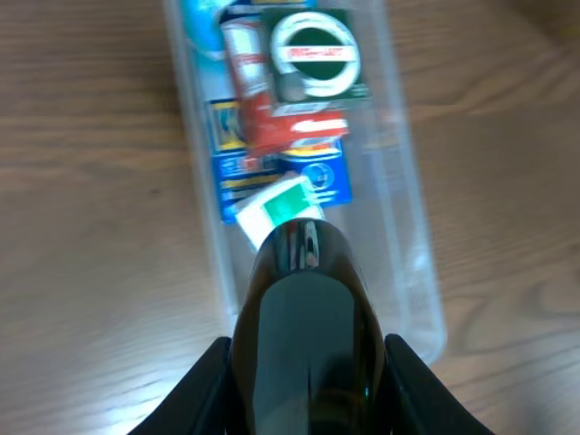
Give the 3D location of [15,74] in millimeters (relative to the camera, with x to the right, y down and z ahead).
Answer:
(-196, -102, 282)

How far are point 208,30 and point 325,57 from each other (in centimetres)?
9.6

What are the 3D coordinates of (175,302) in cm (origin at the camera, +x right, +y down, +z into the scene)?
(-8.6, 6.4, 29.8)

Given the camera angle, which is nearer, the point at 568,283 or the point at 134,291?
the point at 134,291

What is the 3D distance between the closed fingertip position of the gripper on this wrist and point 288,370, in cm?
2.5

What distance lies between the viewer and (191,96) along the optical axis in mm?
314

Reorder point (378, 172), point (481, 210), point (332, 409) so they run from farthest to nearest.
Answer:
point (481, 210) → point (378, 172) → point (332, 409)

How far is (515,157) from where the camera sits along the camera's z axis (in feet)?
1.301

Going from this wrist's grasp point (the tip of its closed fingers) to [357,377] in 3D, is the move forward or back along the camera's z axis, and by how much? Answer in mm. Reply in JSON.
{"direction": "back", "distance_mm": 24}

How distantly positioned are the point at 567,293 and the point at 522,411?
0.130 meters

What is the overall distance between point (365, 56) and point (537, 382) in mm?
358

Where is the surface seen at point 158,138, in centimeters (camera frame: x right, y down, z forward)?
(-10.1, -6.1, 30.4)

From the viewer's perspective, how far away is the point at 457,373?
0.359 meters

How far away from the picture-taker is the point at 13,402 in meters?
0.266

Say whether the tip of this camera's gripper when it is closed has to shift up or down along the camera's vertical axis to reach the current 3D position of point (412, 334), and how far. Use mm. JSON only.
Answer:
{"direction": "down", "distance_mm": 43}

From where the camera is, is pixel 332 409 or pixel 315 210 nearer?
pixel 332 409

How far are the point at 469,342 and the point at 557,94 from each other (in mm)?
286

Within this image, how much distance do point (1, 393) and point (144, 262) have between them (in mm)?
123

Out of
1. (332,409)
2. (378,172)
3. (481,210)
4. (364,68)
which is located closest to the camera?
(332,409)

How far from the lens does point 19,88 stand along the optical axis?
282mm

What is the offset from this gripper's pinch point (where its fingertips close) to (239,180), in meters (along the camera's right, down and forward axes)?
(-0.037, -0.060, 0.188)

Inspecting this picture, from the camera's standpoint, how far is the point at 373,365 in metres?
0.075

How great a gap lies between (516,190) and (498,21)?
0.589ft

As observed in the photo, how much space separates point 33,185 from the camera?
28.0cm

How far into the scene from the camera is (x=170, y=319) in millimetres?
297

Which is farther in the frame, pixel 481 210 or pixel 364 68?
pixel 481 210

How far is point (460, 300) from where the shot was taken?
1.202 ft
